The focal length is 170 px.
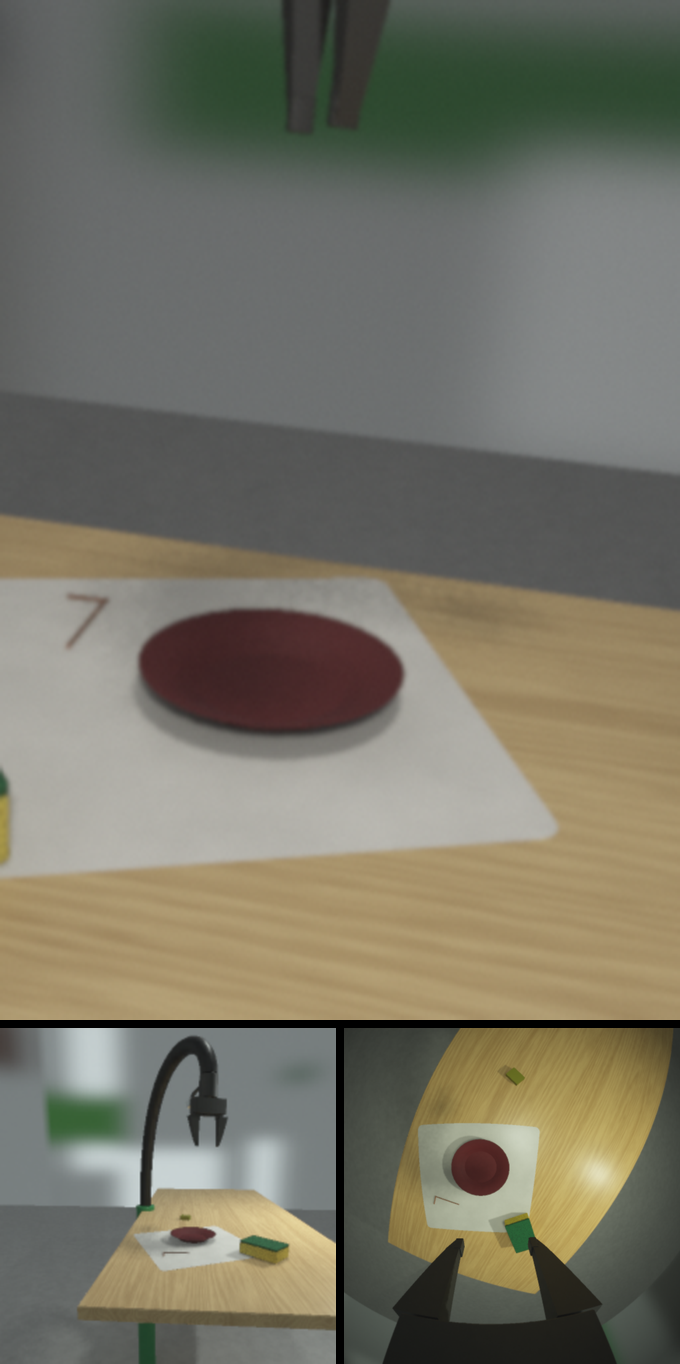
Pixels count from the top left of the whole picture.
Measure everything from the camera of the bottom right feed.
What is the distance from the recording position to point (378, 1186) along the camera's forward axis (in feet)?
4.119

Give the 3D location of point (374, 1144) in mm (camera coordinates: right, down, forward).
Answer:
(-1230, -478, 1094)

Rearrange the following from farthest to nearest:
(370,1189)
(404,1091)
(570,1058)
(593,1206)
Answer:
(370,1189), (404,1091), (593,1206), (570,1058)

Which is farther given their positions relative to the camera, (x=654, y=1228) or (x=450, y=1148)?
(x=654, y=1228)

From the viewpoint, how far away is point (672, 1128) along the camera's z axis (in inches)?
49.38

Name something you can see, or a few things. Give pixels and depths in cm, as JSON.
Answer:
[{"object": "block", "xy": [515, 1076], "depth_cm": 33.1}, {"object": "plate", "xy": [480, 1167], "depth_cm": 42.8}, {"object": "hex key", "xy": [444, 1200], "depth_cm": 45.5}, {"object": "sponge", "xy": [519, 1232], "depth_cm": 47.7}]

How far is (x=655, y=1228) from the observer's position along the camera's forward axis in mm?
1815

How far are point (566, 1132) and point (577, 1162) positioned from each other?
91 mm

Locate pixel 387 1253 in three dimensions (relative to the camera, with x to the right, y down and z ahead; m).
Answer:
(-1.545, 0.731, 1.586)

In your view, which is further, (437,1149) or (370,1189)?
(370,1189)

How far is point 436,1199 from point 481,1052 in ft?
1.415

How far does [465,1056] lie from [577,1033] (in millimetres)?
331

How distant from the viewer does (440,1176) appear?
0.431m

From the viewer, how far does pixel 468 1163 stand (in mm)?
420

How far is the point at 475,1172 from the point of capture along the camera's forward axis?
431mm

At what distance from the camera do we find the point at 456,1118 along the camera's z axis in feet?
1.229

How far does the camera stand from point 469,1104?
0.364 meters

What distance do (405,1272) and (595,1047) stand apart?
262.9cm
